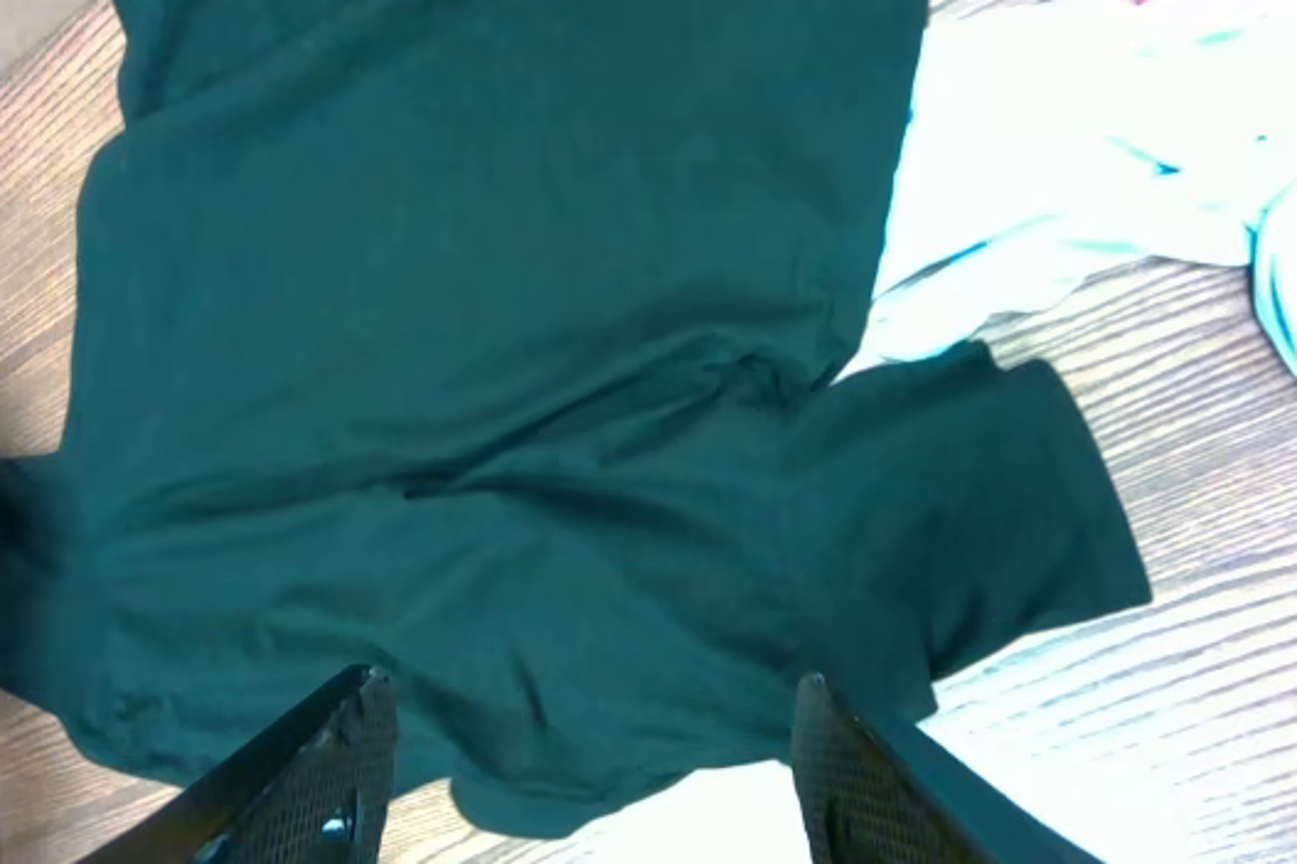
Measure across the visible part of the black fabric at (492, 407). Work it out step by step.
Physical span ≈ 54.4 cm
Edges: (70, 407), (1074, 407)
Span in pixels = 1074 - 70 = 1004 px
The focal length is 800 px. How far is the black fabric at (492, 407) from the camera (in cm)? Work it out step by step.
Depth = focal length × physical span / span in pixels = 800 × 54.4 / 1004 = 43.3 cm
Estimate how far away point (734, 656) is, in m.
0.373
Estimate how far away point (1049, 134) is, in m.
0.315
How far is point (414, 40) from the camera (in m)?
0.406
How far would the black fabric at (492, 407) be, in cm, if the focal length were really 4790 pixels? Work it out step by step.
Depth = focal length × physical span / span in pixels = 4790 × 54.4 / 1004 = 259.5 cm
